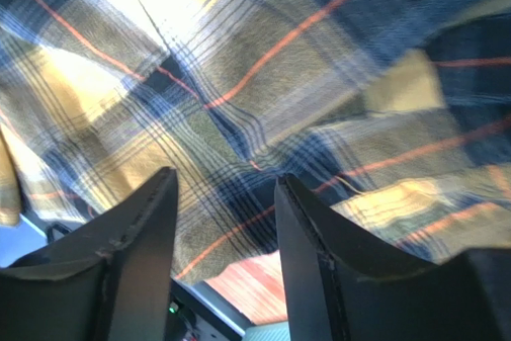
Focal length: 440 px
Test item: indicate whether the cloth seen at x=381, y=40 is located left or right of the gripper. -> right
how far till the fingertips are even with the cloth seen at x=381, y=40
Give it in mm. Roughly is fine. Number only. -> 33
